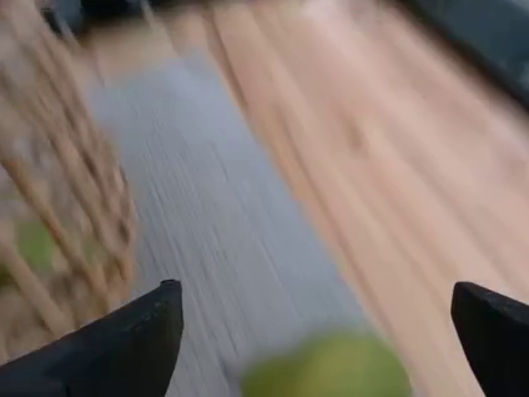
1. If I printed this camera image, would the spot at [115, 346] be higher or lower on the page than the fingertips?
Lower
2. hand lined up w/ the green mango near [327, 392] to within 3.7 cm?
No
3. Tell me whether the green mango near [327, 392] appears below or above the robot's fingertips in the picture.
Below
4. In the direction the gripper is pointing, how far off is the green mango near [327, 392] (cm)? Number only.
5
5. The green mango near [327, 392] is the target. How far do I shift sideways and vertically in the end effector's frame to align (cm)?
1 to the right, then 8 down
